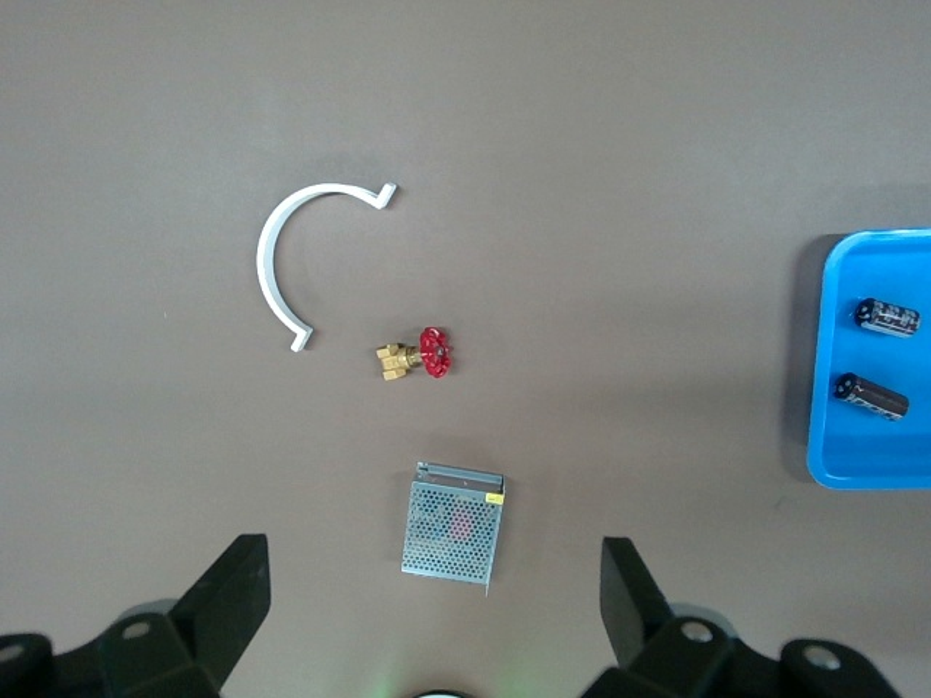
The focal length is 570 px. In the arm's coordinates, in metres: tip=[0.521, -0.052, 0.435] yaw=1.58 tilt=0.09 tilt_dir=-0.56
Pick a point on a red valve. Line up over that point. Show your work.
Red valve: at (434, 349)
Where the gripper would land: (481, 344)
Error right in the picture ≈ -0.046 m
Error up in the picture ≈ 0.001 m
Picture right, in the arm's axes = (cos(yaw), sin(yaw)) = (cos(1.58), sin(1.58)) = (-0.009, 1.000)
Picture up, in the arm's axes = (-sin(yaw), cos(yaw)) = (-1.000, -0.009)
Move = error right × picture right + error up × picture up = -0.046 × (-0.009, 1.000) + 0.001 × (-1.000, -0.009) = (-0.001, -0.046) m
Target = tip + move = (0.521, -0.052) + (-0.001, -0.046) = (0.520, -0.098) m
Length of the move = √((-0.001)² + (-0.046)²) = 0.046 m
Lined up before the move (within 0.02 m)? 0.046 ≥ 0.02, so no
